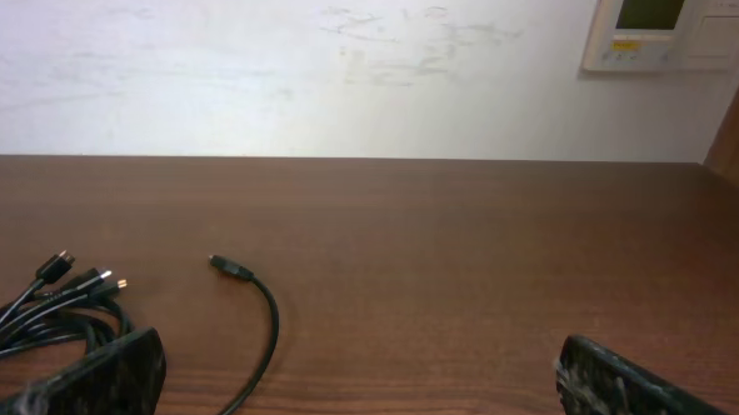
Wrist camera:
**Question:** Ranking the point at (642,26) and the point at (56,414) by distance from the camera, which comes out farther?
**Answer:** The point at (642,26) is farther.

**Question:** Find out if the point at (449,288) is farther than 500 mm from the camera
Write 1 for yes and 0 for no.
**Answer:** 0

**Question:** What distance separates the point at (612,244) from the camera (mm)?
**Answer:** Approximately 442 mm.

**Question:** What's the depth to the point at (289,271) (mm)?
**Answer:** That's 386 mm.

